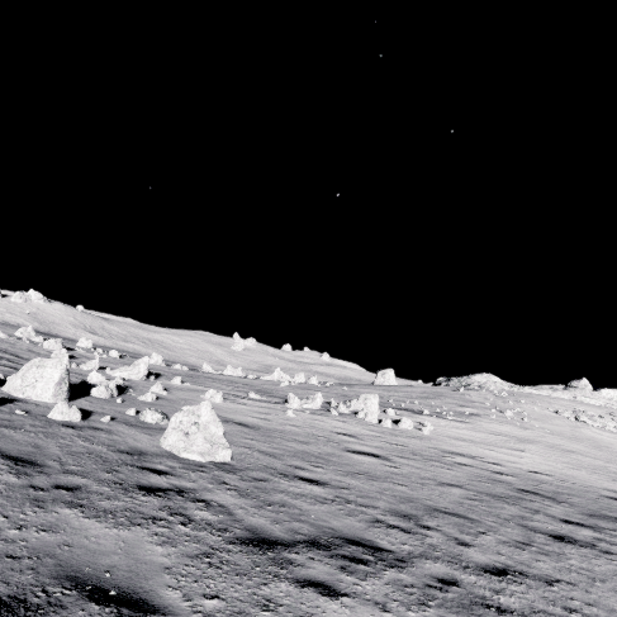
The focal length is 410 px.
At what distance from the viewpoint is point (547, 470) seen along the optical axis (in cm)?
1940

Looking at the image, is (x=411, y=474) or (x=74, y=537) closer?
(x=74, y=537)

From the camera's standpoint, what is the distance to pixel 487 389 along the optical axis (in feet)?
173

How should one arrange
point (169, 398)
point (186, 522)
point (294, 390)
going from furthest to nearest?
1. point (294, 390)
2. point (169, 398)
3. point (186, 522)

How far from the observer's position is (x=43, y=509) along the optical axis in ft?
16.7

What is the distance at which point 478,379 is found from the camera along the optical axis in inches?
2257

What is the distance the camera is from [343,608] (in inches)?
188

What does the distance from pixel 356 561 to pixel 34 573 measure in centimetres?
418

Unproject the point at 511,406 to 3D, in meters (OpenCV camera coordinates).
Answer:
(19.38, 9.46, 41.83)

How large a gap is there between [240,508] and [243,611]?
2865mm

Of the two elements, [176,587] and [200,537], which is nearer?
[176,587]

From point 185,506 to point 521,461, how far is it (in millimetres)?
18452

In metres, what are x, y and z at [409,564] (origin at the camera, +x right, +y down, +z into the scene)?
(1.50, 3.90, 6.53)

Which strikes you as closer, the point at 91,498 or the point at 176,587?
the point at 176,587

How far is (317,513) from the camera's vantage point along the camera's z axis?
7740 mm

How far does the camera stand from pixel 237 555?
5315mm

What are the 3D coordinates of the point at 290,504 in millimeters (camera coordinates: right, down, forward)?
(-382, 3727, 7854)

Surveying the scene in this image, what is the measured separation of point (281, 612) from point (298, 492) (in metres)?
4.46

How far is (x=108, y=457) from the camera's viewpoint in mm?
7845

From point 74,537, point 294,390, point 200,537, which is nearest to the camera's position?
point 74,537

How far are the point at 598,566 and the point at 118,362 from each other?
28864 millimetres

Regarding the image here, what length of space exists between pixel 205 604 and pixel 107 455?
492 centimetres

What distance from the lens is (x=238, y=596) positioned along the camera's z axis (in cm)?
443
